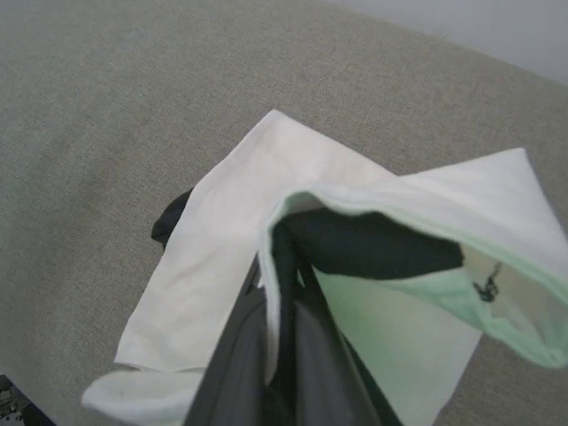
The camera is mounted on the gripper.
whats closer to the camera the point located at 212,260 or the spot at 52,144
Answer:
the point located at 212,260
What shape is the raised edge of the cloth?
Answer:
A curved arch
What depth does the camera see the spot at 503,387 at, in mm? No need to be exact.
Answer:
178 mm
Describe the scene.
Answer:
A piece of white and pale green fabric with dark parts lies partly folded on a grey-brown textured surface. Dark gripper fingers reach in from the bottom of the view, and one edge of the fabric is raised in a curl. A plain pale area is visible at the top right.
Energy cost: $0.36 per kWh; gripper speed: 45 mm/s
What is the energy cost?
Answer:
$0.36 per kWh
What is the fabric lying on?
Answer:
It is lying on a plain grey-brown textured surface.
